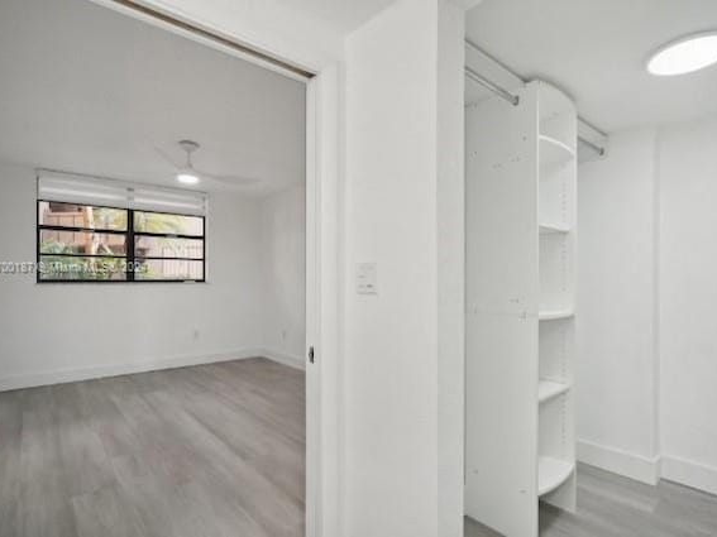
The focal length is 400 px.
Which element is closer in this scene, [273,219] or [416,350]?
[416,350]

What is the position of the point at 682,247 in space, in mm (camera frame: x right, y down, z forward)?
(2025, -134, 2380)

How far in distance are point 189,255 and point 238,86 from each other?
358 centimetres

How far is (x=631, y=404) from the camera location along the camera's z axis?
2497mm

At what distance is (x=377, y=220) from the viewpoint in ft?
4.91

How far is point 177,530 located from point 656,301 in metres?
3.06

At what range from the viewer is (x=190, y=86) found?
258cm

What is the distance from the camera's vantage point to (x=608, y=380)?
2.61 m

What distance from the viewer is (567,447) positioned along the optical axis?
7.07ft

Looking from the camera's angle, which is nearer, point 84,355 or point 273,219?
point 84,355

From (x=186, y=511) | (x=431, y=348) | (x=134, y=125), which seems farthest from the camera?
(x=134, y=125)

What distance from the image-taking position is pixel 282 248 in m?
5.78

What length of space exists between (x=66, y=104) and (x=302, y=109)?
1.63 meters

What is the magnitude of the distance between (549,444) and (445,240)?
1645mm

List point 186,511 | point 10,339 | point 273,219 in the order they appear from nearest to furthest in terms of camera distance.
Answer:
1. point 186,511
2. point 10,339
3. point 273,219

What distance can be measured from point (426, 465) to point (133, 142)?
3.68 meters

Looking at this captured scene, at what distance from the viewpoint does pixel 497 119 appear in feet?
6.46

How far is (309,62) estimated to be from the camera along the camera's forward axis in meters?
1.57

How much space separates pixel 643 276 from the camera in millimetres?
2484

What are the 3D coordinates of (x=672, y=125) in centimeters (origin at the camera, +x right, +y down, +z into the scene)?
(200, -91, 243)

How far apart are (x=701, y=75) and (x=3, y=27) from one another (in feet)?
11.1

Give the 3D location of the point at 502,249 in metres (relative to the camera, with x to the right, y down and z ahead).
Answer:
(0.73, -0.10, 1.97)

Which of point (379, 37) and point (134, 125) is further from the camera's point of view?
point (134, 125)
